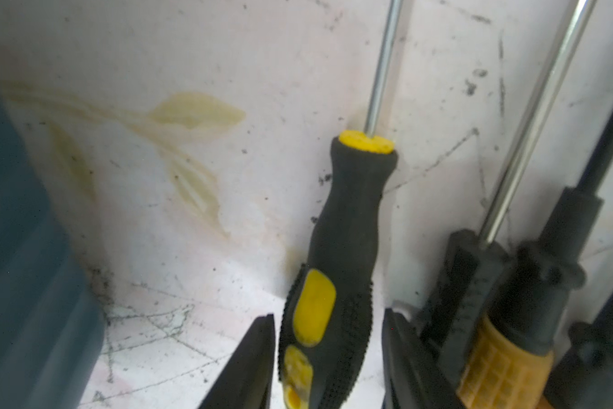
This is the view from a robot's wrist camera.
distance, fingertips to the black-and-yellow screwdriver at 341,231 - 4 centimetres
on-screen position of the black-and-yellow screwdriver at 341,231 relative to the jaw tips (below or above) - above
